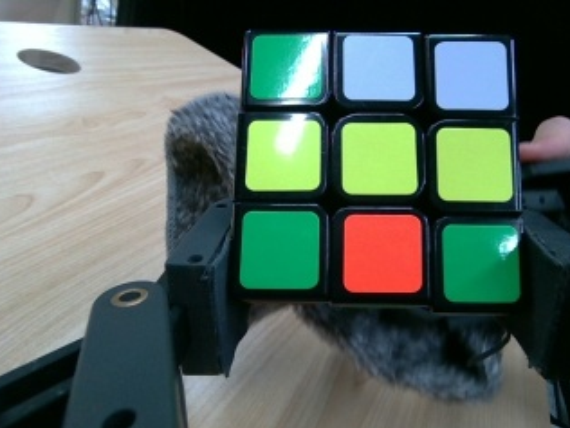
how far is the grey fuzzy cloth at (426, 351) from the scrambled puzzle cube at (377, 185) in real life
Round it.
10 centimetres

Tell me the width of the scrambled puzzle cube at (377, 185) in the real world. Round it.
6 centimetres

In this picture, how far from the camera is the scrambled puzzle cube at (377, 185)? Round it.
8 centimetres

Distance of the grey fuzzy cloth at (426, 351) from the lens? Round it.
16 centimetres

